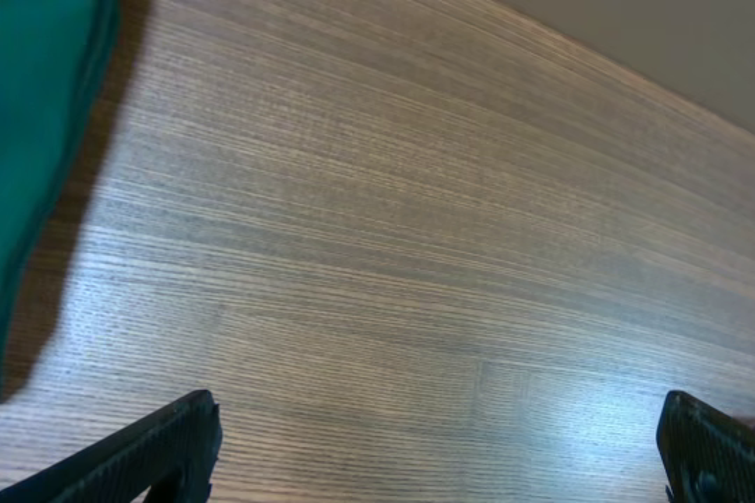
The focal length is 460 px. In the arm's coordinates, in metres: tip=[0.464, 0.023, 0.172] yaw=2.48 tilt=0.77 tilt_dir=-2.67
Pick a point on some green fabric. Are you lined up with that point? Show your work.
Green fabric: pixel (55, 34)
Going straight down, the gripper lands at: (319, 375)
Error right in the image ~ -0.137 m
Error up in the image ~ 0.156 m
Image right, in the arm's axes = (cos(yaw), sin(yaw)) = (cos(2.48), sin(2.48)) = (-0.789, 0.614)
Image up, in the arm's axes = (-sin(yaw), cos(yaw)) = (-0.614, -0.789)
Move = error right * image right + error up * image up = -0.137 * (-0.789, 0.614) + 0.156 * (-0.614, -0.789) = (0.012, -0.207) m
Goal = tip + move = (0.464, 0.023) + (0.012, -0.207) = (0.476, -0.184) m
Length of the move = sqrt(0.012**2 + (-0.207)**2) = 0.207 m
Lined up (within 0.02 m)? 0.207 >= 0.02, so no
